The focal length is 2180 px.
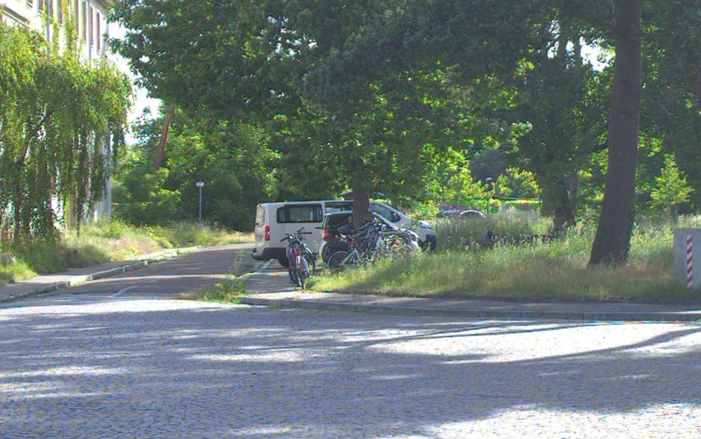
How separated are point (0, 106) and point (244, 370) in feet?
141

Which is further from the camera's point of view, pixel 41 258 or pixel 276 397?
pixel 41 258

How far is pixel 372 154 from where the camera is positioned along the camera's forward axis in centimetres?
5208

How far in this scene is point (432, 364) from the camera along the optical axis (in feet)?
69.5

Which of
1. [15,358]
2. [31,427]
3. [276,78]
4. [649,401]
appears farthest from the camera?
[276,78]

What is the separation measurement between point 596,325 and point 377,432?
12528mm

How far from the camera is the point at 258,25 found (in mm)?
50827

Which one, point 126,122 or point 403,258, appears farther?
point 126,122

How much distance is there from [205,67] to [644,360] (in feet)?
107

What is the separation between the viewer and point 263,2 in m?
49.8

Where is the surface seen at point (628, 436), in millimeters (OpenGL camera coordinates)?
(1848, -1432, -14458)

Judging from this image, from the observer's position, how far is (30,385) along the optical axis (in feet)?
62.9

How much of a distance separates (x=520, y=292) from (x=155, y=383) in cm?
1589

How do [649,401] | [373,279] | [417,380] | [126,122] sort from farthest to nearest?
[126,122], [373,279], [417,380], [649,401]

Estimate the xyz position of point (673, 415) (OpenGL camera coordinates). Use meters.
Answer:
(2.36, -1.42, -15.86)

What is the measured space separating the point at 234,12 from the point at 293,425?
1518 inches

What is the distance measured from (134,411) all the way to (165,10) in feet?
119

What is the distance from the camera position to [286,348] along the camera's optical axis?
23.6 m

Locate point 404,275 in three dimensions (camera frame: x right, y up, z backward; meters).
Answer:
(0.96, -0.99, -38.85)

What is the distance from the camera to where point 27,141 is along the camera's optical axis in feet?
206

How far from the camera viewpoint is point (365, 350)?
23151 mm

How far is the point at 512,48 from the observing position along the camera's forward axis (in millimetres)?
40717

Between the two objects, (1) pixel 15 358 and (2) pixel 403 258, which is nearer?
(1) pixel 15 358
